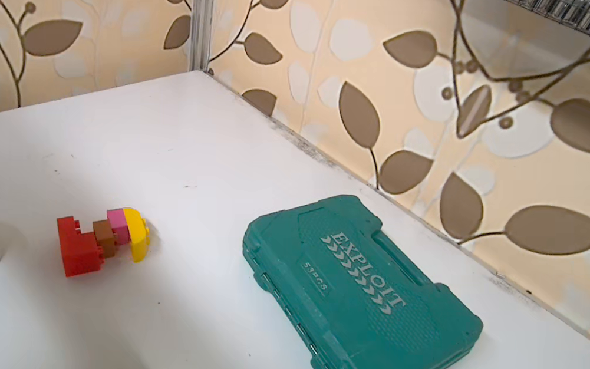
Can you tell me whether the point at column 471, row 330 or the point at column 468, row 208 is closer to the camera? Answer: point at column 471, row 330
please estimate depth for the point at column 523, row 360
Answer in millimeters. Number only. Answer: 510
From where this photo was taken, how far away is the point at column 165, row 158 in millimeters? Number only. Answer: 648
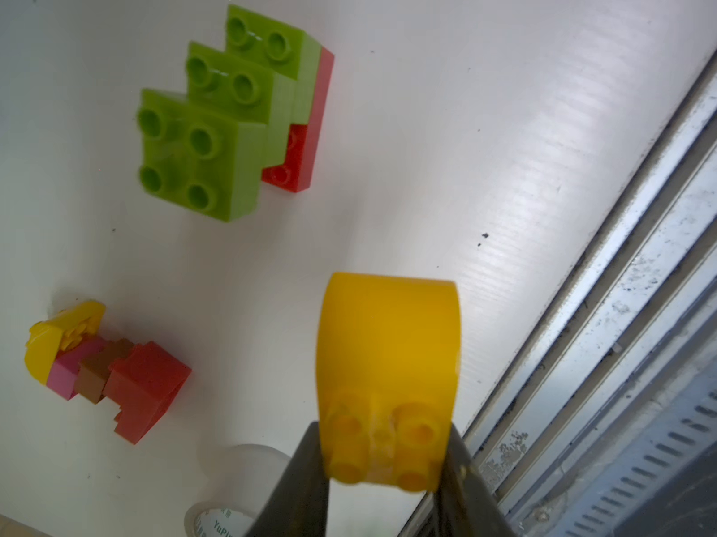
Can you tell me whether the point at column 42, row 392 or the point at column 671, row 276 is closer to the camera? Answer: point at column 671, row 276
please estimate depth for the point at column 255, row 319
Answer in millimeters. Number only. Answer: 215
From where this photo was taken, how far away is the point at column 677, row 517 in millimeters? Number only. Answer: 192
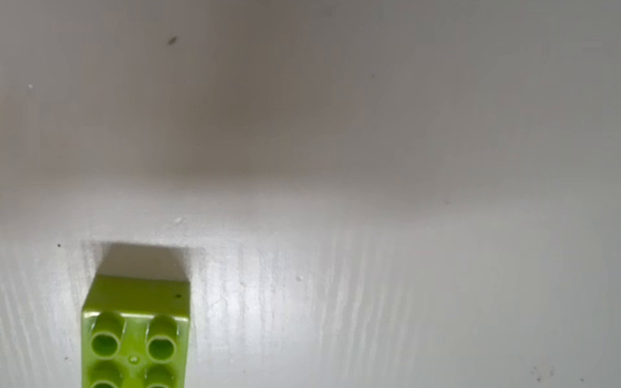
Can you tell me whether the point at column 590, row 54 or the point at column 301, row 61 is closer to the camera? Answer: point at column 301, row 61
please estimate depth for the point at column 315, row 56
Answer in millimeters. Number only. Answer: 133
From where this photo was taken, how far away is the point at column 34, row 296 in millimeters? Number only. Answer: 124
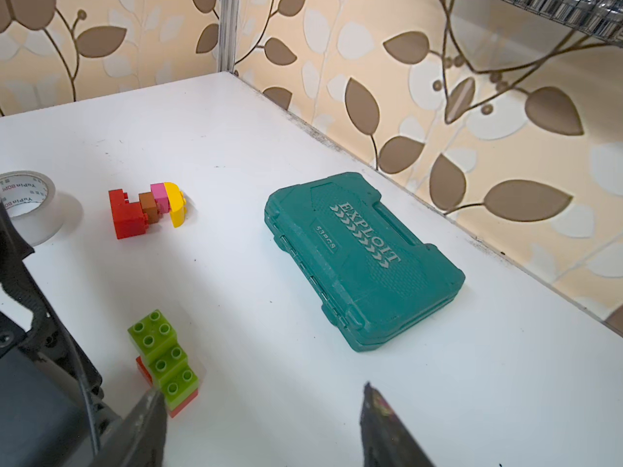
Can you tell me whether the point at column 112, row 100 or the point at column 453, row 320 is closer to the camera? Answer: point at column 453, row 320
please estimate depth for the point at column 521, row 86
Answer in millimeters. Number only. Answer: 551
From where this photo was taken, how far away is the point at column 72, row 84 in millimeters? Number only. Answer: 640
